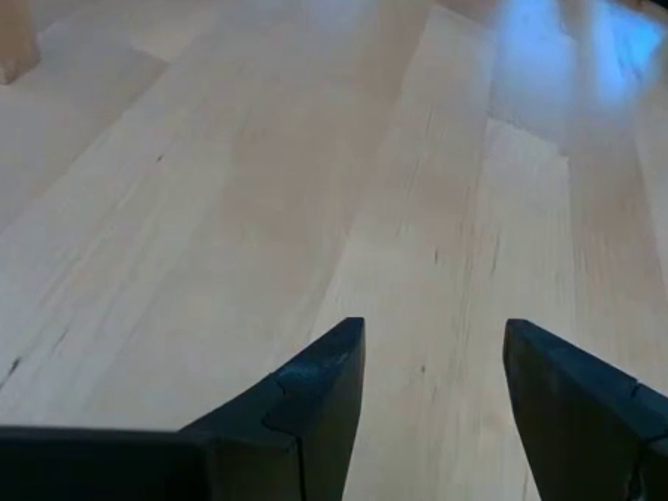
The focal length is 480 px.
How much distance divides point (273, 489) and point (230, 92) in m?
0.182

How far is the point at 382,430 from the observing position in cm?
13.5

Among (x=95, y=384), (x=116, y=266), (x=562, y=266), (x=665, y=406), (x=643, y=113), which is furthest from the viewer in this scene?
(x=643, y=113)

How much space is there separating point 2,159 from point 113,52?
6.7cm

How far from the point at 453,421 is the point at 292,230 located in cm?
8.2

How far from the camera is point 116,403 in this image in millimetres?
124

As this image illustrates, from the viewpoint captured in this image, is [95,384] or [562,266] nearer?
[95,384]

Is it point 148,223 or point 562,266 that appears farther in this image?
point 562,266

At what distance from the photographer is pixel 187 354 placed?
0.136 m

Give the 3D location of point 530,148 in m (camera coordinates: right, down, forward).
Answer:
(0.100, -0.051, 0.234)

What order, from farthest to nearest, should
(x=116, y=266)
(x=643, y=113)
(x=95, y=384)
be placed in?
1. (x=643, y=113)
2. (x=116, y=266)
3. (x=95, y=384)

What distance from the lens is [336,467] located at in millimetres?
79

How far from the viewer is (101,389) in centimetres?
12.6

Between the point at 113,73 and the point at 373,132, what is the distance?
105 millimetres

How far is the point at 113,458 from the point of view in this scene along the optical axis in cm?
3.7

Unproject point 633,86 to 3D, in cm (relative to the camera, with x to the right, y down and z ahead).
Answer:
(20.4, -11.2, 30.8)

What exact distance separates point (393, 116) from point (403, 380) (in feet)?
0.419

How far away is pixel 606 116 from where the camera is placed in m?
0.274

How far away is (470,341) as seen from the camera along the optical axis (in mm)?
159

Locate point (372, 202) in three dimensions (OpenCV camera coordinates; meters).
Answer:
(0.015, -0.019, 0.186)

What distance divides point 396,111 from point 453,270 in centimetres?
8.8

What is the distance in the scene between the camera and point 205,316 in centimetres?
14.3

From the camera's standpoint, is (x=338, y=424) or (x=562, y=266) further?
(x=562, y=266)
